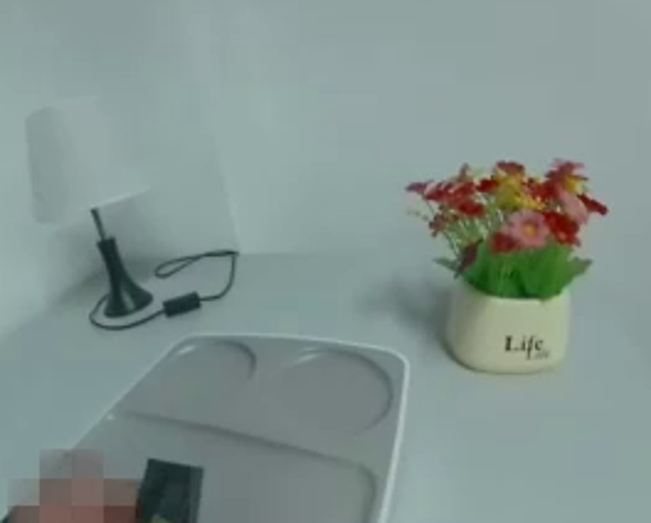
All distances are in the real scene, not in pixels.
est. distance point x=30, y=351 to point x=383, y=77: 35.9 in.
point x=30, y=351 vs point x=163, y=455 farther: Point x=30, y=351.
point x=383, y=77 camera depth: 33.6 in.
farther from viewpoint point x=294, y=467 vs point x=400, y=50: Point x=400, y=50.
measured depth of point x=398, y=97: 34.0 in.
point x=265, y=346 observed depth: 11.3 in.
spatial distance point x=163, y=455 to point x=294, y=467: 3.1 in.
